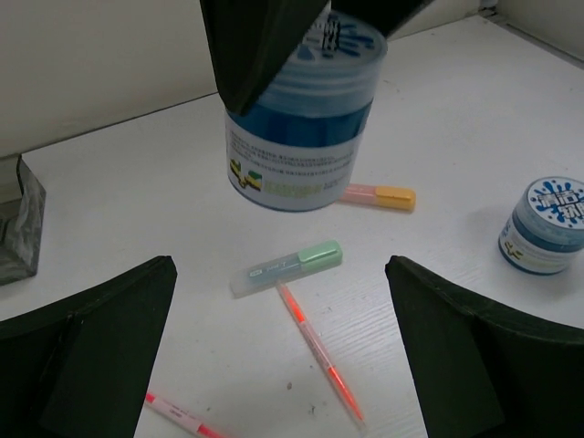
1. Ignoring left-right and up-down, how far ahead of the fingers along the approach axis is the round jar located at (x=542, y=234)?
~0.101 meters.
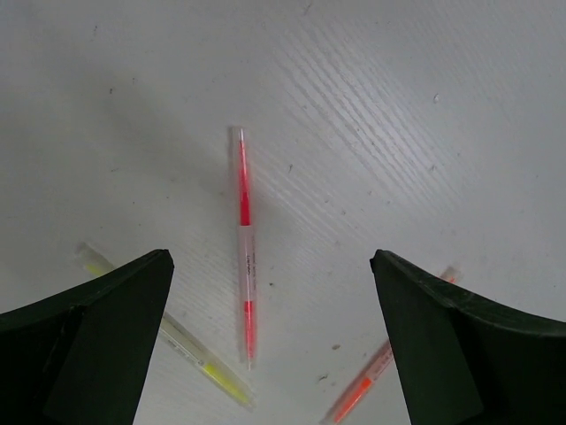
2. Ignoring left-right and up-down, how far ahead of the fingers along the approach axis is the marker located at (x=246, y=254)?
~0.030 meters.
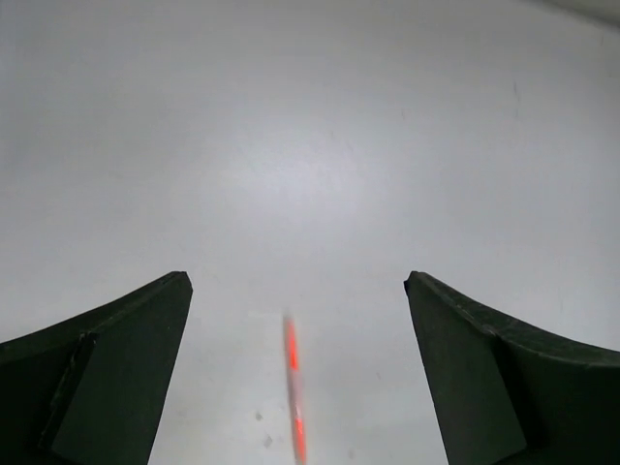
3. Ignoring left-right and up-down, how far ahead of the fingers along the approach axis is the marker located at (x=294, y=377)?
~0.046 meters.
